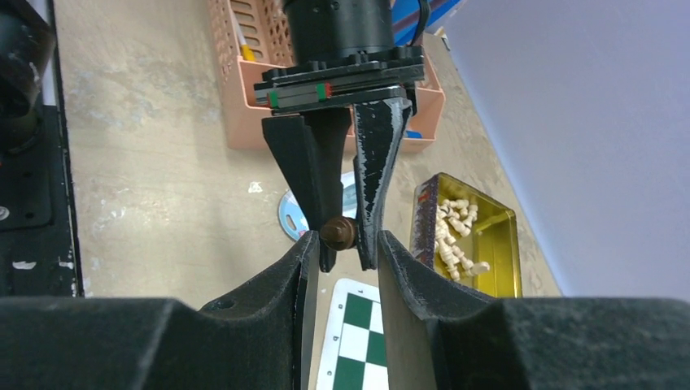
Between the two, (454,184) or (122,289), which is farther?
(454,184)

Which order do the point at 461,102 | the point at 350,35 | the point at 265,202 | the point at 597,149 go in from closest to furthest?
the point at 350,35 < the point at 265,202 < the point at 597,149 < the point at 461,102

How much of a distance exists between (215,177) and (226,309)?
37.7 centimetres

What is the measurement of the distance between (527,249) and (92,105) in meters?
0.70

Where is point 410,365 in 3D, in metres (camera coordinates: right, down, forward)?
(0.011, 0.031, 0.067)

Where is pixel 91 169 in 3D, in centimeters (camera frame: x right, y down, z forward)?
(-26.6, -3.2, 35.8)

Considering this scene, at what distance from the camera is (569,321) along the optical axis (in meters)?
0.03

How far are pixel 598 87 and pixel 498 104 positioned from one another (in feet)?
0.62

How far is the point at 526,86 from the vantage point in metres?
0.70

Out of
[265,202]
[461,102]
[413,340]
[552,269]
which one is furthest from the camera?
[461,102]

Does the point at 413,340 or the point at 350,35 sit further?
the point at 350,35

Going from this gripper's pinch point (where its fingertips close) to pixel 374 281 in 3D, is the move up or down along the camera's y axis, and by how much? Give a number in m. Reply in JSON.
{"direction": "down", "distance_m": 0.092}

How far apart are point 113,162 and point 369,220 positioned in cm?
33.3

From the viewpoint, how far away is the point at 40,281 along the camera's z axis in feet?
0.99

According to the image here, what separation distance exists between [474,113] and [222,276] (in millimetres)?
612

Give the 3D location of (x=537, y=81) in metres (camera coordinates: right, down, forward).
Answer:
(0.362, -0.233, 0.683)

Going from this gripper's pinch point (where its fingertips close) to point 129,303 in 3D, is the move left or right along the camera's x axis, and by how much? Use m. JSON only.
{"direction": "left", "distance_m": 0.020}

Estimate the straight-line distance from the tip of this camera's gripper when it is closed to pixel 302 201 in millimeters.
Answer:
38

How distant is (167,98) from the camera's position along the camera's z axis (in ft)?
1.41

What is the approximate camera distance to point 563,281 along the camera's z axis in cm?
67.7

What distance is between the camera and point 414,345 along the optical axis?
0.06m

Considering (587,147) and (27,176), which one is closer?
(27,176)

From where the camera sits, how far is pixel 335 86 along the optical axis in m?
0.16

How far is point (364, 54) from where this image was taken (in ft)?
0.57

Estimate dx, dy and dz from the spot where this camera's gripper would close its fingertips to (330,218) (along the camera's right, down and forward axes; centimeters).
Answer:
(-0.9, -0.6, 3.0)

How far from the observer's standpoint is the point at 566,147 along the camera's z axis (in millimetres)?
652

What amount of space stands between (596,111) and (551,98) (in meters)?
0.08
